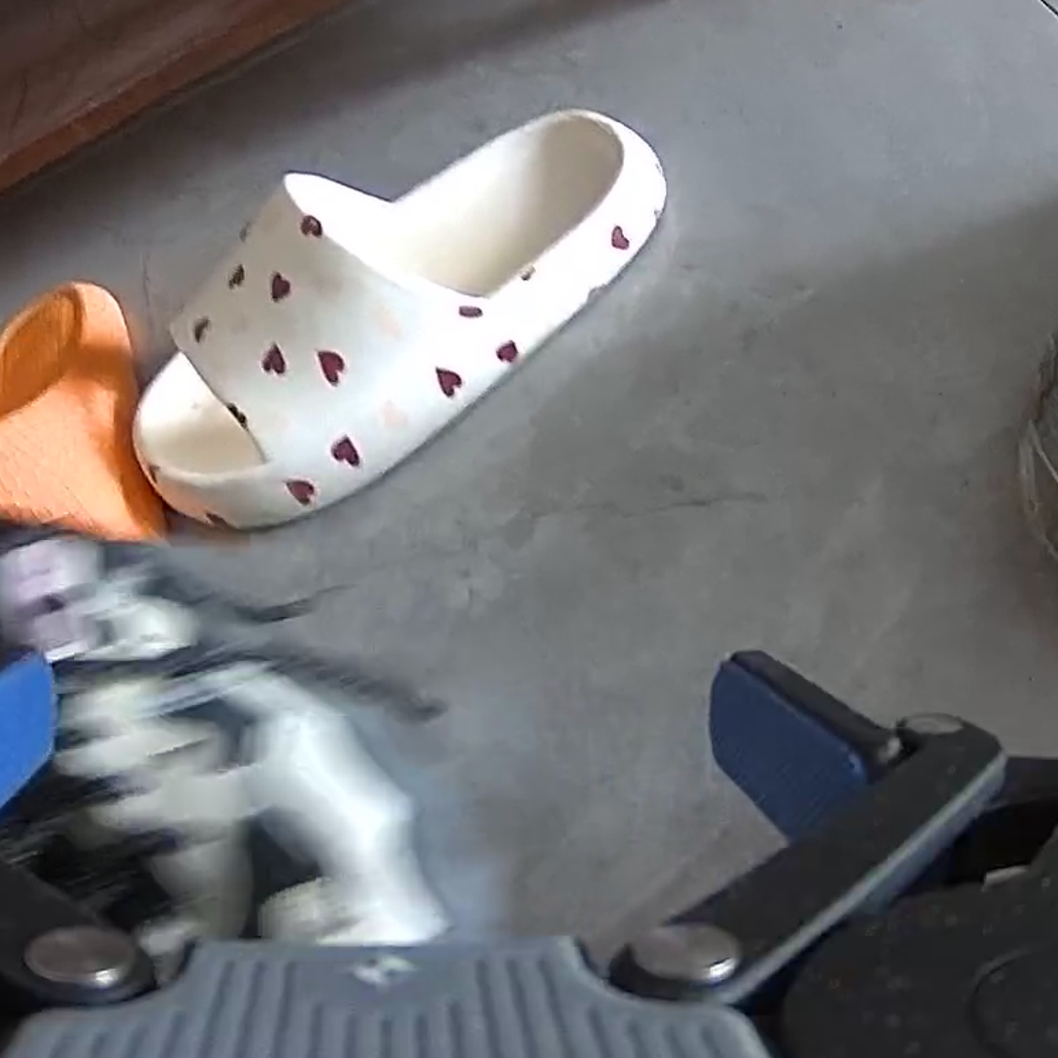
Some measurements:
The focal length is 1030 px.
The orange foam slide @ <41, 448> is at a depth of 0.422 meters.
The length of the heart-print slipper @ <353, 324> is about 0.240 meters.
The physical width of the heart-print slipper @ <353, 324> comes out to 0.111 meters.
